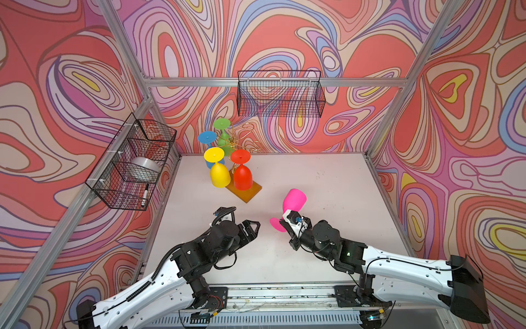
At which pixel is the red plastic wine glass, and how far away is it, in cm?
(243, 179), 85.1 cm
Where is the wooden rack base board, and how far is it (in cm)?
(246, 195), 102.7 cm
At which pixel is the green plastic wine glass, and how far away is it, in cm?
(224, 141), 83.8 cm
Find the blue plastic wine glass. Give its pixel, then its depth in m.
(208, 137), 0.824 m
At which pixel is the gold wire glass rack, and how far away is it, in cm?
(232, 143), 83.8 cm
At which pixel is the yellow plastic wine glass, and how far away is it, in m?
(220, 176), 0.828 m
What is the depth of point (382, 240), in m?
0.91
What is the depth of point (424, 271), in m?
0.46
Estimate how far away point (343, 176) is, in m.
1.13
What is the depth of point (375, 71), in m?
0.93
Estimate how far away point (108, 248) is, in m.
0.72
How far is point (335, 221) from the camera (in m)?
0.95
